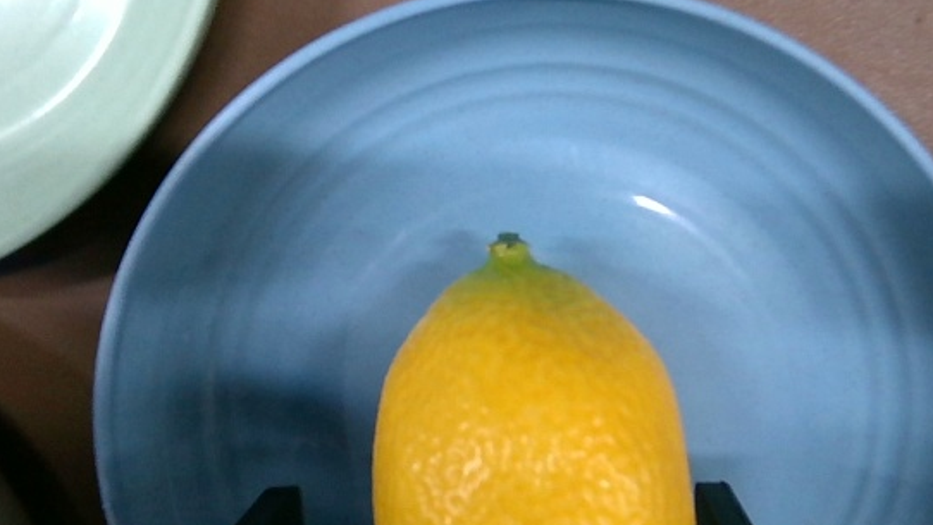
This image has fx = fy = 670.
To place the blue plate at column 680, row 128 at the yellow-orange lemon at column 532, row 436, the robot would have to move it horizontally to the left in the image.
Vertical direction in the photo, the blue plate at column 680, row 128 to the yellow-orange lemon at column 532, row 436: down.
